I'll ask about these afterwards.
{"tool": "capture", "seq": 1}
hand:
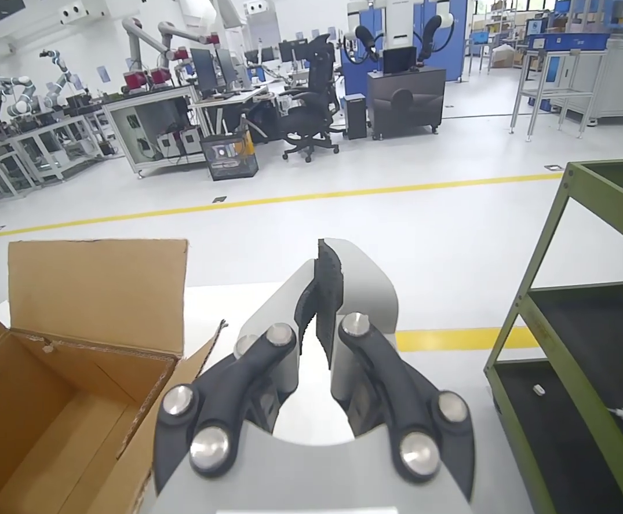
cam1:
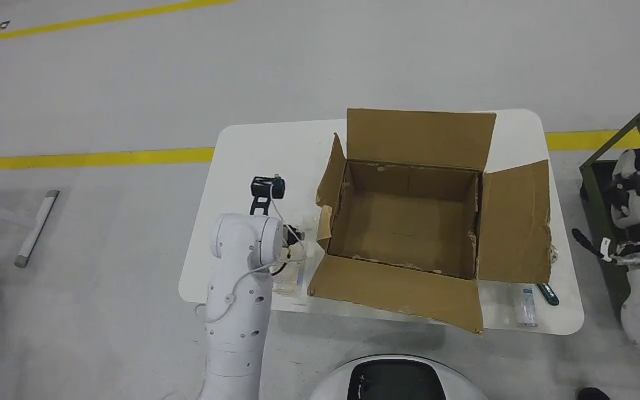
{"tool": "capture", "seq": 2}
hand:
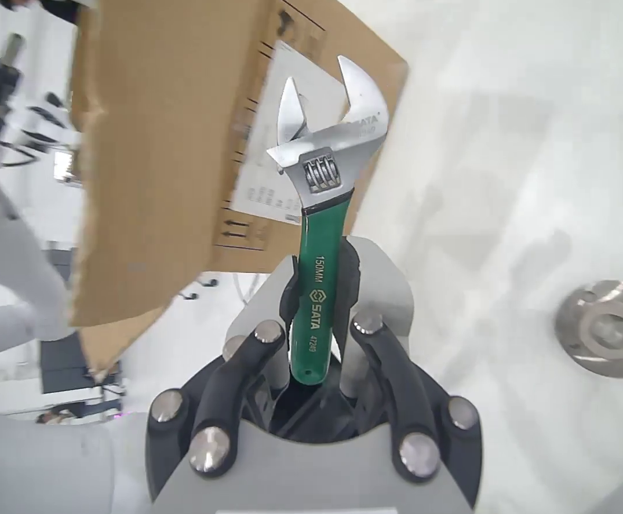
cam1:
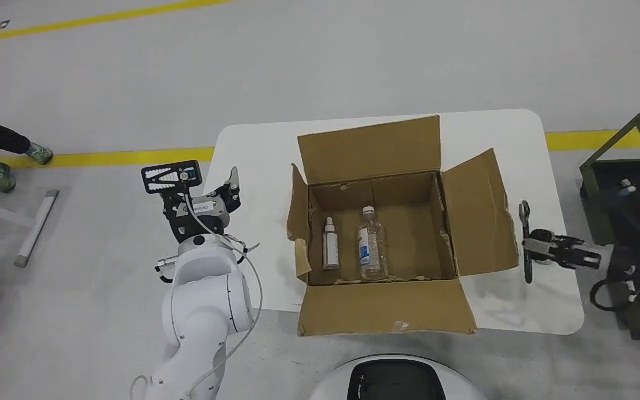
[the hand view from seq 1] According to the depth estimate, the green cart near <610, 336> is 0.6m from the camera.
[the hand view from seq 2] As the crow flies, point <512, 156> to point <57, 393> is 6.7m.
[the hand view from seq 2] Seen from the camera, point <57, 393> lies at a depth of 4.5m.
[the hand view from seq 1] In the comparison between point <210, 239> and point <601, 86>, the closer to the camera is point <210, 239>.
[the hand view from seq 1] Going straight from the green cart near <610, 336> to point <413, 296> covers 0.8m.
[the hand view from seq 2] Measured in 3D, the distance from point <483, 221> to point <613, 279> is 0.1m.
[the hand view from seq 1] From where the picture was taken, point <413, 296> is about 1.3m away.
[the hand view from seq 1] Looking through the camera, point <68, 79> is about 4.3m away.
